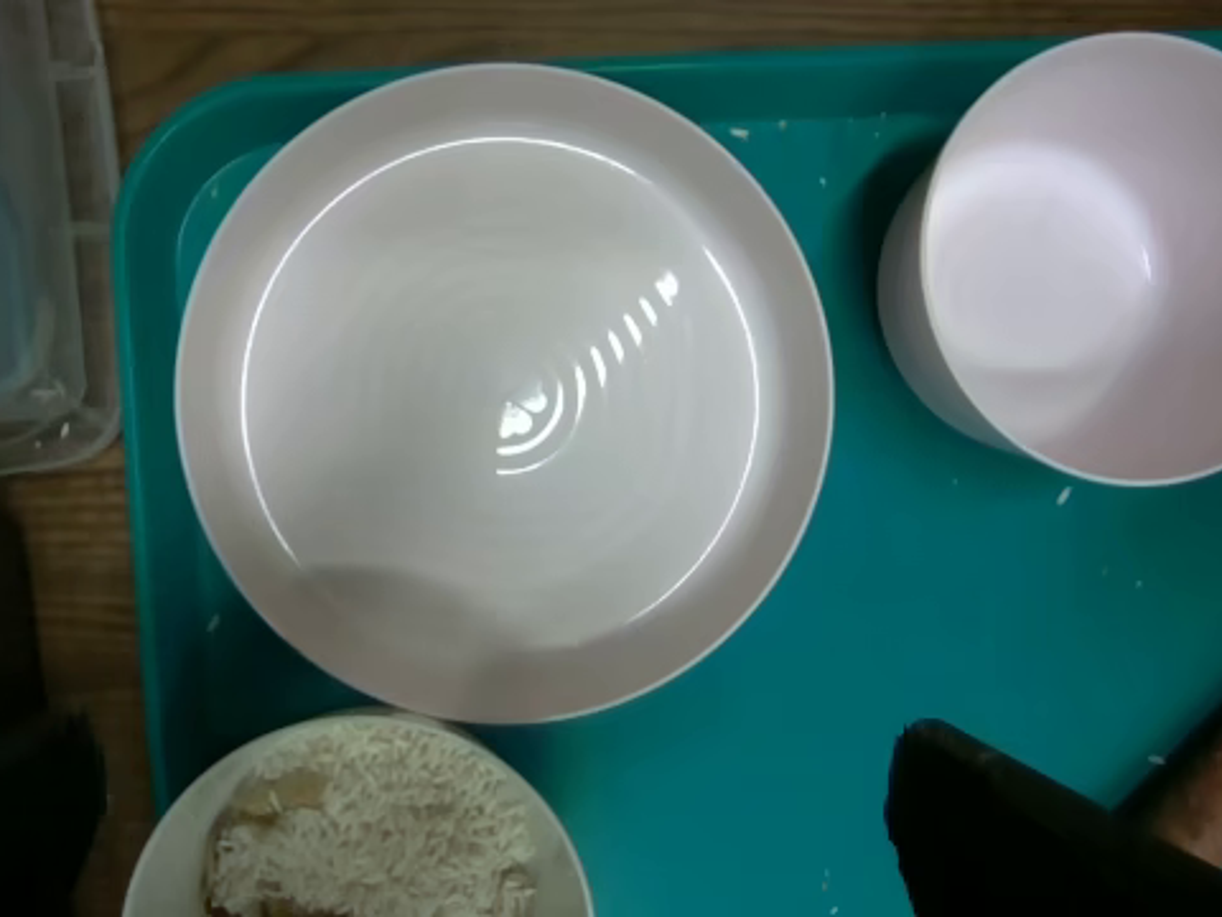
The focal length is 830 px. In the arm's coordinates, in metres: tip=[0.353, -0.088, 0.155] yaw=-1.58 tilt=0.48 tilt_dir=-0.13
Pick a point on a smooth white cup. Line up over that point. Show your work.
Smooth white cup: at (1093, 291)
Where the gripper would land: (462, 581)
Error right in the picture ≈ 0.198 m
Error up in the picture ≈ 0.093 m
Picture right, in the arm's axes = (cos(yaw), sin(yaw)) = (cos(-1.58), sin(-1.58)) = (-0.009, -1.000)
Picture up, in the arm's axes = (-sin(yaw), cos(yaw)) = (1.000, -0.009)
Move = error right * picture right + error up * picture up = 0.198 * (-0.009, -1.000) + 0.093 * (1.000, -0.009) = (0.091, -0.199) m
Goal = tip + move = (0.353, -0.088) + (0.091, -0.199) = (0.444, -0.287) m
Length of the move = sqrt(0.091^2 + (-0.199)^2) = 0.219 m
Already lined up (within 0.02 m)? 0.219 >= 0.02, so no
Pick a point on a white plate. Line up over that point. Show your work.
White plate: at (505, 380)
Where the gripper would land: (462, 581)
Error right in the picture ≈ 0.012 m
Error up in the picture ≈ 0.061 m
Picture right, in the arm's axes = (cos(yaw), sin(yaw)) = (cos(-1.58), sin(-1.58)) = (-0.009, -1.000)
Picture up, in the arm's axes = (-sin(yaw), cos(yaw)) = (1.000, -0.009)
Move = error right * picture right + error up * picture up = 0.012 * (-0.009, -1.000) + 0.061 * (1.000, -0.009) = (0.061, -0.013) m
Goal = tip + move = (0.353, -0.088) + (0.061, -0.013) = (0.414, -0.101) m
Length of the move = sqrt(0.061^2 + (-0.013)^2) = 0.062 m
Already lined up (within 0.02 m)? 0.062 >= 0.02, so no
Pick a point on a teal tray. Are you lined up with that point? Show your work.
Teal tray: at (1047, 620)
Where the gripper would land: (462, 581)
Error right in the picture ≈ 0.188 m
Error up in the picture ≈ -0.012 m
Picture right, in the arm's axes = (cos(yaw), sin(yaw)) = (cos(-1.58), sin(-1.58)) = (-0.009, -1.000)
Picture up, in the arm's axes = (-sin(yaw), cos(yaw)) = (1.000, -0.009)
Move = error right * picture right + error up * picture up = 0.188 * (-0.009, -1.000) + (-0.012) * (1.000, -0.009) = (-0.014, -0.188) m
Goal = tip + move = (0.353, -0.088) + (-0.014, -0.188) = (0.339, -0.276) m
Length of the move = sqrt((-0.014)^2 + (-0.188)^2) = 0.189 m
Lined up (within 0.02 m)? 0.189 >= 0.02, so no
